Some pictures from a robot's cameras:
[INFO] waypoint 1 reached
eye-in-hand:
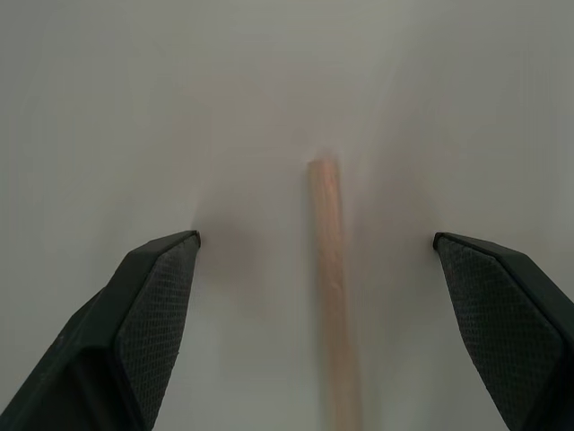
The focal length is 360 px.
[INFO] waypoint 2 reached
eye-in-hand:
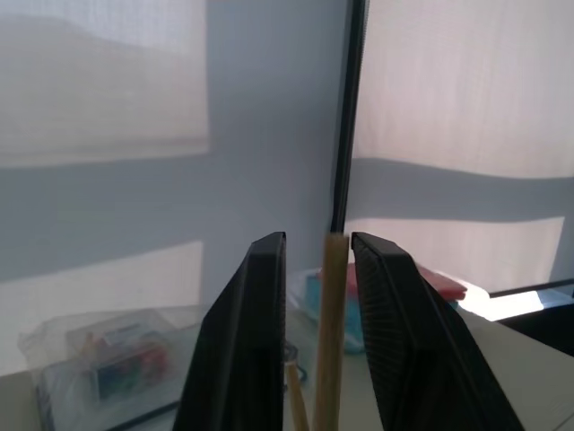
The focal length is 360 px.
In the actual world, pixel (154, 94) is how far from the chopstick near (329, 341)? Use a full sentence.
Between pixel (154, 94) and the chopstick near (329, 341), the distance is 61.5 centimeters.
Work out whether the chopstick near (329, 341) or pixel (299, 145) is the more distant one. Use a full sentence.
Of the chopstick near (329, 341) and pixel (299, 145), the one sitting further away is pixel (299, 145).
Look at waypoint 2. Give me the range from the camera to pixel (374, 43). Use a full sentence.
From the lens, pixel (374, 43) is about 76.2 centimeters away.
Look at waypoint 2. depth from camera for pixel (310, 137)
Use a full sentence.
The distance from the camera to pixel (310, 137) comes out to 78.4 centimeters.
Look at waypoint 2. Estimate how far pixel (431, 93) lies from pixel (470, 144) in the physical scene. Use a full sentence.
Taking depth into account, pixel (470, 144) and pixel (431, 93) are 19.9 centimeters apart.
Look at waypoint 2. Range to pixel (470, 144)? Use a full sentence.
The range from the camera to pixel (470, 144) is 94.8 centimeters.
